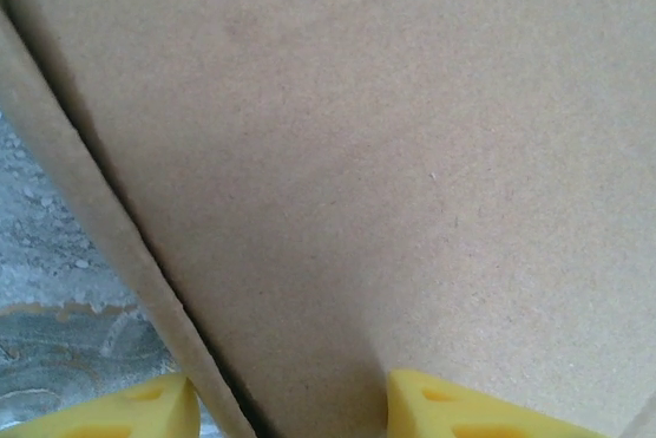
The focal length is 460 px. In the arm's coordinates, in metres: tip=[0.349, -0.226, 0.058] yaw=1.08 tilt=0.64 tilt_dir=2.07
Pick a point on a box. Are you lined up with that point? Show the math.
Box: pixel (373, 152)
Going straight down, the gripper lands at: (290, 398)
Error right in the image: about 0.013 m
Error up in the image: about 0.049 m
Image right, in the arm's axes = (cos(yaw), sin(yaw)) = (cos(1.08), sin(1.08)) = (0.471, 0.882)
Image up, in the arm's axes = (-sin(yaw), cos(yaw)) = (-0.882, 0.471)
Move = error right * image right + error up * image up = 0.013 * (0.471, 0.882) + 0.049 * (-0.882, 0.471) = (-0.037, 0.035) m
Goal = tip + move = (0.349, -0.226) + (-0.037, 0.035) = (0.312, -0.191) m
Length of the move = sqrt((-0.037)^2 + 0.035^2) = 0.051 m
Lined up (within 0.02 m)? 0.051 >= 0.02, so no
